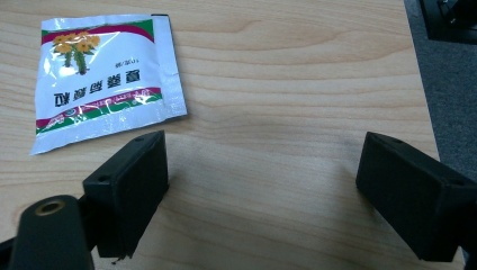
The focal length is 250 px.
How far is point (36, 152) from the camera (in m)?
0.11
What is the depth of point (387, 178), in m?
0.08
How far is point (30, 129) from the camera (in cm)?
11.5
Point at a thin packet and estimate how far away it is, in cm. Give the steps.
Location: (108, 92)
Edge pixels: (36, 87), (175, 61)
Apparent span = sqrt((175 - 36)^2 + (87 - 61)^2) = 141 px
True span: about 7.1 cm
Depth = focal length * true span / apparent span = 250 * 7.1 / 141 = 12.6 cm
